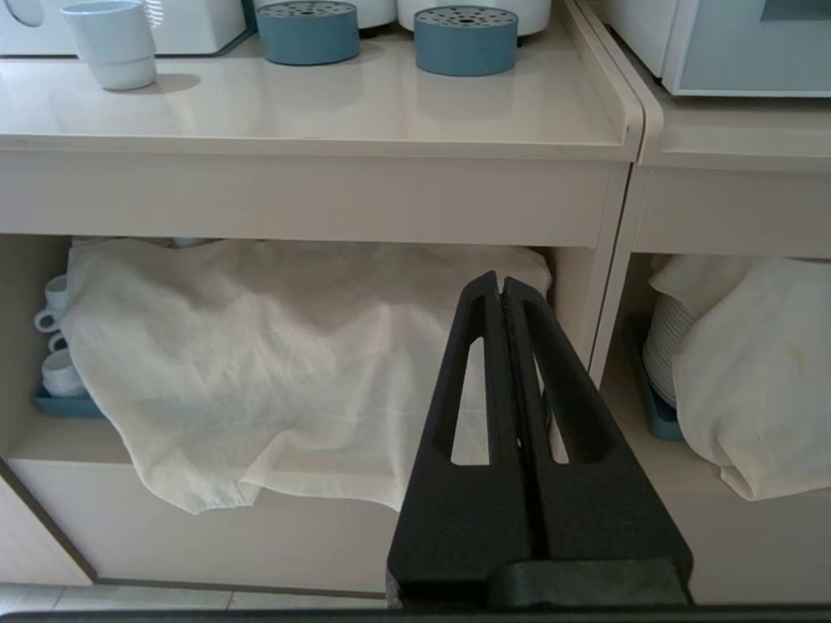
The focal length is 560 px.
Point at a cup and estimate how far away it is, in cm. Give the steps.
Pixel: (110, 28)
Edge pixels: (78, 54), (151, 33)
Apparent span = √((151 - 78)² + (54 - 33)²) = 76 px
Physical span ≈ 7.3 cm
Distance = focal length · physical span / apparent span = 560 · 7.3 / 76 = 53.8 cm
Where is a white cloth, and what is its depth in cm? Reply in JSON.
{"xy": [256, 347], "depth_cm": 77.5}
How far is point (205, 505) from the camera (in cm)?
82.6
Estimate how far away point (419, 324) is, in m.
0.75
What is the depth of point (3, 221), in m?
0.56
